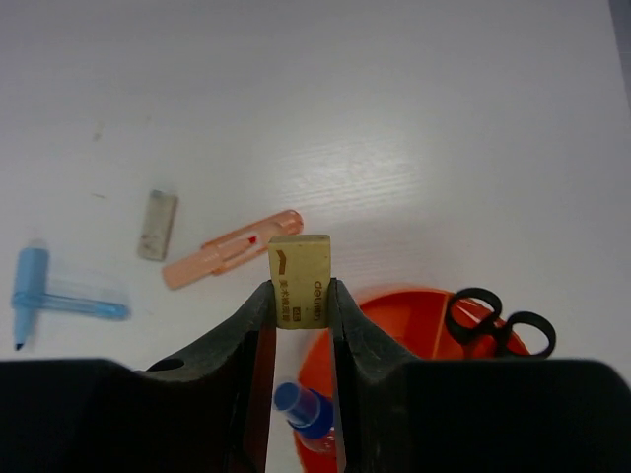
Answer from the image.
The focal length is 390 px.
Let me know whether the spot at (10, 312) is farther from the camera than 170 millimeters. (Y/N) Y.
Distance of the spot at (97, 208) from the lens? Approx. 316 millimeters.
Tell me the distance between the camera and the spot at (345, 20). Approx. 326 millimeters.
